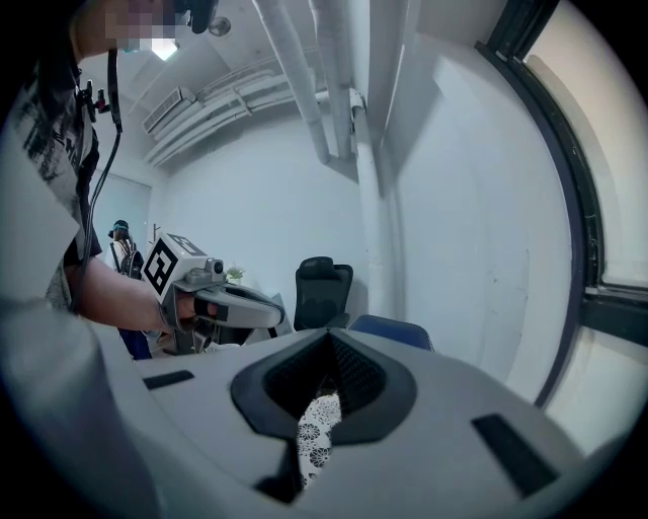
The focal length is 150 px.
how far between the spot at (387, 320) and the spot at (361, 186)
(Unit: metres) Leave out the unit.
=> 0.700
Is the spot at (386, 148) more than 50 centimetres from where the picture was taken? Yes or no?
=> Yes
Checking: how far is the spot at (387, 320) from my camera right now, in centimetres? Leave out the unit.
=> 52.4
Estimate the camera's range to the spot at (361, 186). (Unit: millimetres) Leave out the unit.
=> 811
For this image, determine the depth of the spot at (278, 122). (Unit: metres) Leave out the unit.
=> 1.448
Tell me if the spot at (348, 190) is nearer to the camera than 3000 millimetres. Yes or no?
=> Yes
